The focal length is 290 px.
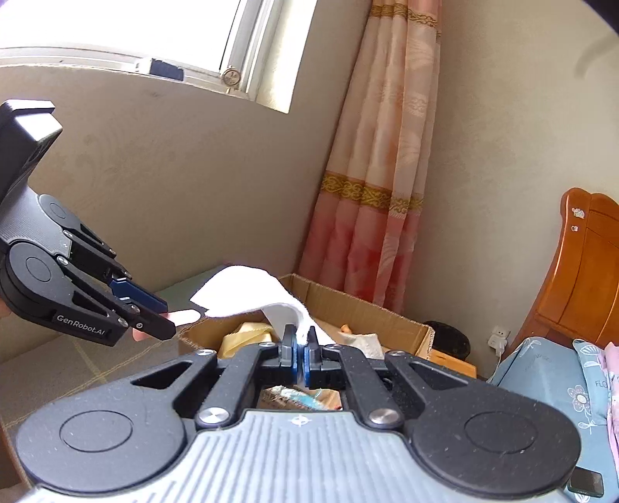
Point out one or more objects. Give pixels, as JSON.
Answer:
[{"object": "white cloth", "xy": [248, 288]}]

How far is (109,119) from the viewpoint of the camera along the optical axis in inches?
11.18

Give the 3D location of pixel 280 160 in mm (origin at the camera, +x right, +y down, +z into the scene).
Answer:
(-49, -256, 673)

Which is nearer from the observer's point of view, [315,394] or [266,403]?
[266,403]

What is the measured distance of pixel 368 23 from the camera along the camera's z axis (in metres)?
0.711

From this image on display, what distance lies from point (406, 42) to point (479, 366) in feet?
4.544

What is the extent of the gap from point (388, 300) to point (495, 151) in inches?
29.93

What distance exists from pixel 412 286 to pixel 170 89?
1172mm

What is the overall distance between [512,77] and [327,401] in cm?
136.1

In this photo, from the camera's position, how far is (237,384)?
71mm

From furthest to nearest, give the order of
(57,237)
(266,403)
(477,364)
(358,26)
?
(477,364) → (358,26) → (266,403) → (57,237)

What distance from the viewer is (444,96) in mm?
946

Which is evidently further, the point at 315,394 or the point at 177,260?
the point at 177,260

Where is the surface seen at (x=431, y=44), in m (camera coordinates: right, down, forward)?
(0.432, -0.731, 0.667)

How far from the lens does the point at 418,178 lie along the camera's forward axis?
2.849 feet

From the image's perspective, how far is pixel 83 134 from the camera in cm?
26.1

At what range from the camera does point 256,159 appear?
59.7 cm

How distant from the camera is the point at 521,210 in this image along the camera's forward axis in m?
0.908
